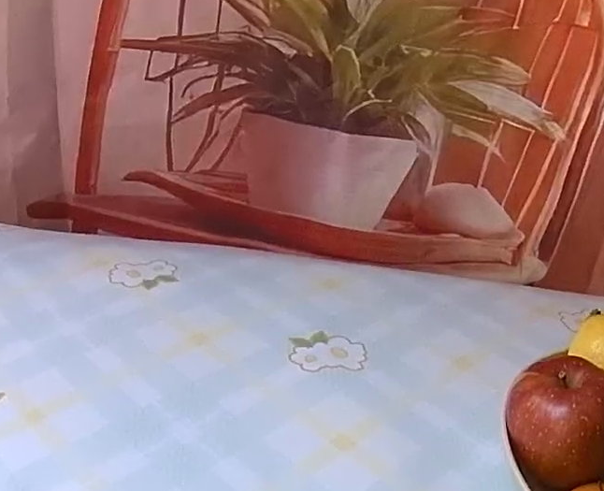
In terms of distance to the camera, which is greater: the spot at <414, 227> or the spot at <420, 358>?
=> The spot at <414, 227>
Would you say the spot at <64, 108> or the spot at <494, 314> is farther from the camera?
=> The spot at <64, 108>
Which one is farther, camera-wise: the spot at <379, 447> or the spot at <581, 36>?
=> The spot at <581, 36>
